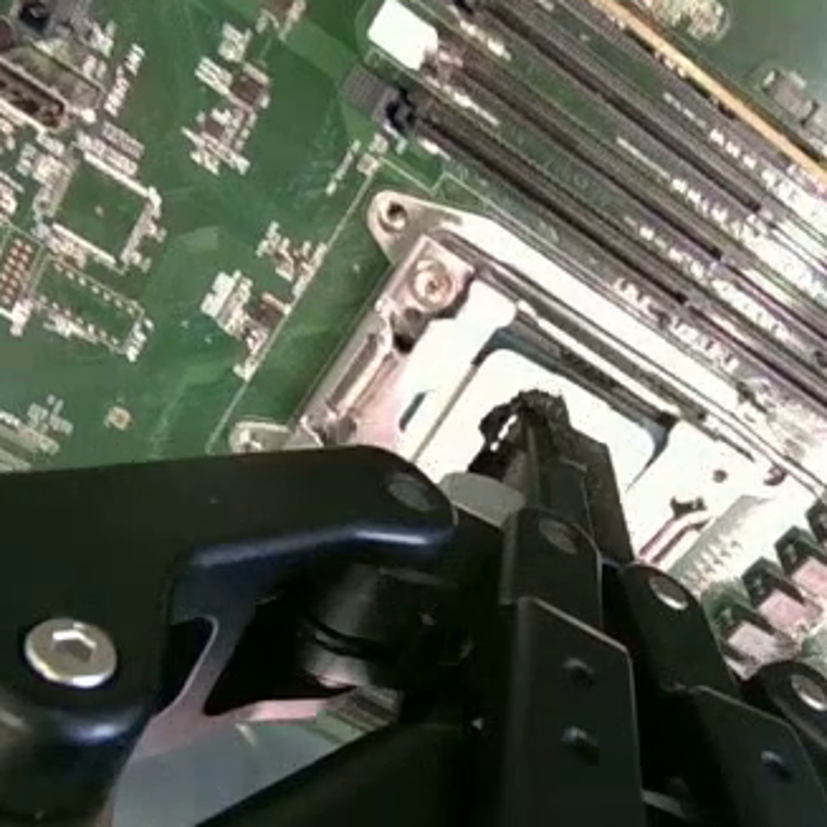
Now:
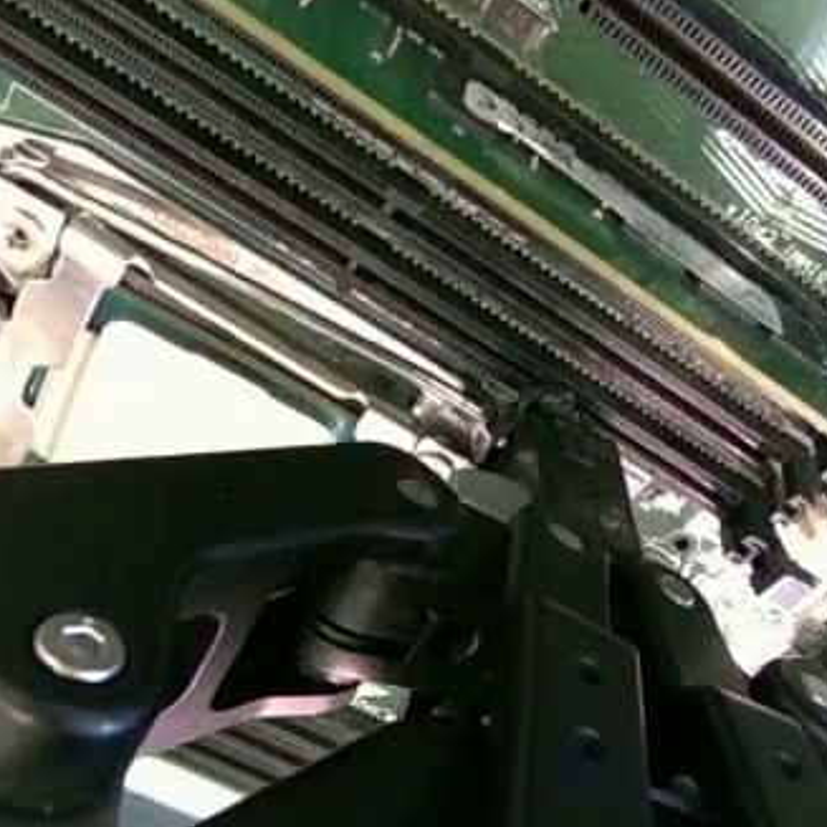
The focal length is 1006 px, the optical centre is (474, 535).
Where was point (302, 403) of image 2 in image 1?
[633, 415]
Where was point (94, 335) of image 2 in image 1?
[475, 366]
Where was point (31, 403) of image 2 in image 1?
[404, 425]
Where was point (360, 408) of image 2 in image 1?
[673, 419]
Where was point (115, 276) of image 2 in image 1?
[506, 317]
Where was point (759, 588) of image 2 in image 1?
out of view
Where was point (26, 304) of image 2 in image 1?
[426, 341]
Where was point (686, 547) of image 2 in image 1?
out of view
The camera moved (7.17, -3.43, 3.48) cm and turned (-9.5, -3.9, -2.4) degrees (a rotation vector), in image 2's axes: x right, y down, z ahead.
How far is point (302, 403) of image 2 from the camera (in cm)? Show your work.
In image 1: (633, 415)
Lens distortion: small
Corrected for the turn = (633, 415) rotated by (9.5, 3.9, 2.4) degrees = (720, 247)
Disparity in x = 720 - 302 = 418 px
Pixels from centre = 720 - 474 = 246 px
Depth = (focal length · move right - pixels from centre · move ahead) / disparity = (1006 · 7.17 - 246 · 3.48) / 418 = (7213.02 - 856.08) / 418 = 6356.94 / 418 = 15.2 cm
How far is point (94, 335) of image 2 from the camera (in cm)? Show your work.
In image 1: (475, 366)
Lens distortion: small
Corrected for the turn = (475, 366) rotated by (9.5, 3.9, 2.4) degrees = (556, 189)
Disparity in x = 556 - 94 = 462 px
Pixels from centre = 556 - 474 = 82 px
Depth = (focal length · move right - pixels from centre · move ahead) / disparity = (1006 · 7.17 - 82 · 3.48) / 462 = (7213.02 - 285.36) / 462 = 6927.66 / 462 = 15.0 cm
